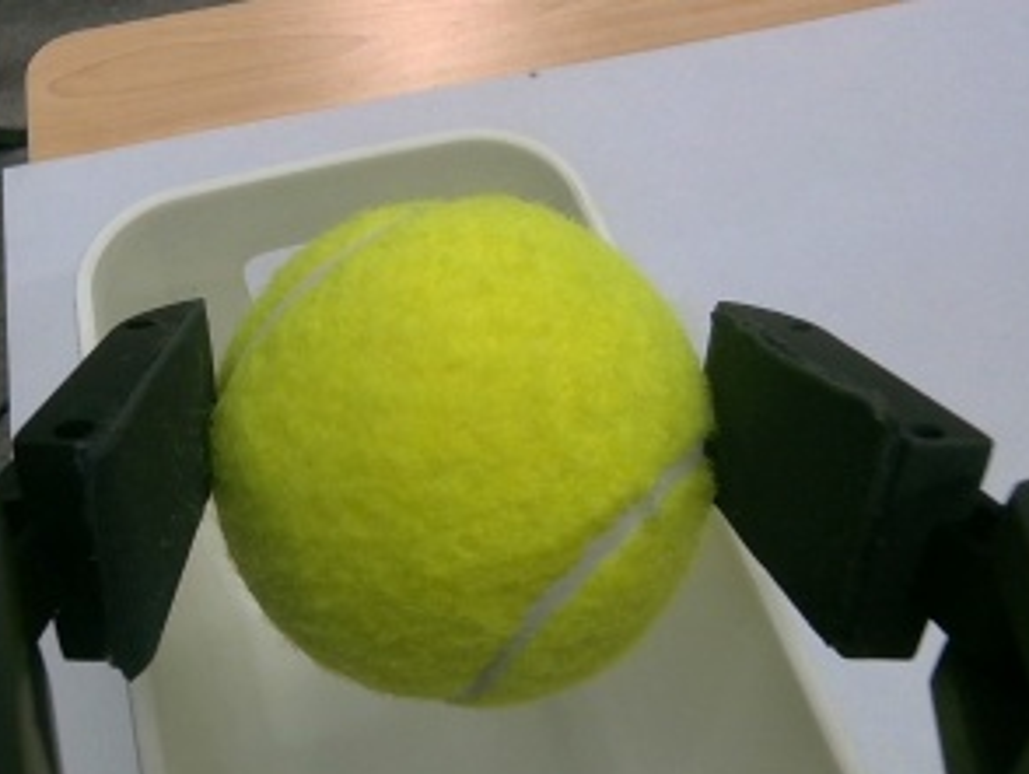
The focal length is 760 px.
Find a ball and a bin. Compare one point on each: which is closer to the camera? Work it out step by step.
Ball: at (463, 443), depth ≈ 8.7 cm
Bin: at (197, 229), depth ≈ 16.1 cm
Depths: 8.7 < 16.1
Closer to the camera: ball
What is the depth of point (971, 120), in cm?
28.0
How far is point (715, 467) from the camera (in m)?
0.104
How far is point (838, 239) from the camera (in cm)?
25.8
